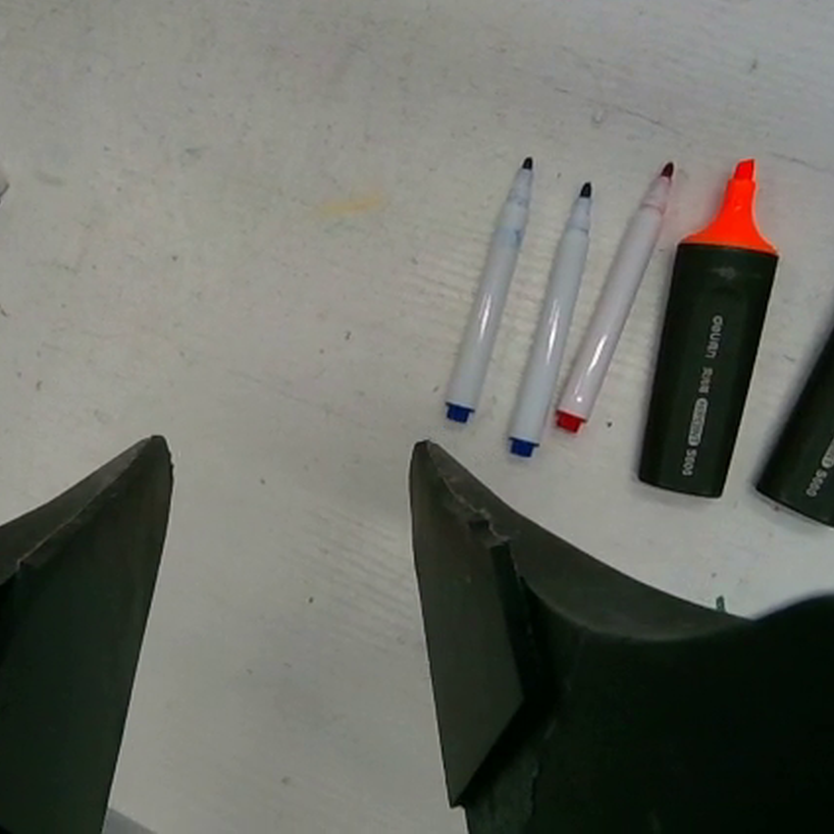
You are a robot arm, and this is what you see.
the uncapped orange highlighter size along longest axis (cm): 10.0
